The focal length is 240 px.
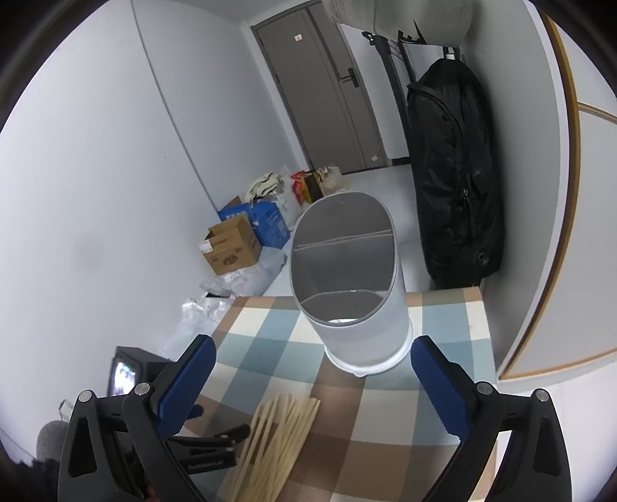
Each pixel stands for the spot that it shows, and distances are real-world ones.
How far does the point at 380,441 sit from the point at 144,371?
22.2cm

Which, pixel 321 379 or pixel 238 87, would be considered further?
pixel 238 87

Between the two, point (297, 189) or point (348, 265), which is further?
point (297, 189)

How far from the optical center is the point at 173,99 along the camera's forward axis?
0.959 meters

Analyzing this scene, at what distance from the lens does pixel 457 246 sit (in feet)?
1.212

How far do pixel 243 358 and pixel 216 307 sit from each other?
0.832m

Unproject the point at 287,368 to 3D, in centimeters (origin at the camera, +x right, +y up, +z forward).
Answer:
(-3.7, -13.7, 30.1)

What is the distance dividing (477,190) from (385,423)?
13.64 inches

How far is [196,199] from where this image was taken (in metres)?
1.182

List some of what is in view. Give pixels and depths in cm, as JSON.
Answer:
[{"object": "white oval holder", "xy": [358, 309], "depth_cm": 20.9}]

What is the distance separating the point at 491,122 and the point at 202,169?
141.7 cm

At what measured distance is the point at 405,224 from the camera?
1241mm

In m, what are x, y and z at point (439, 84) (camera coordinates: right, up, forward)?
(0.194, 0.287, 0.252)

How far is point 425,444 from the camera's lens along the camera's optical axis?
16.3 cm

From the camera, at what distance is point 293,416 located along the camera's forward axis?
23.7cm

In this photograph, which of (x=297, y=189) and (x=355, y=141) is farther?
(x=355, y=141)

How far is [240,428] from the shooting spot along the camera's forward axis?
0.205 m

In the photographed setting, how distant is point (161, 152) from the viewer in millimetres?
949
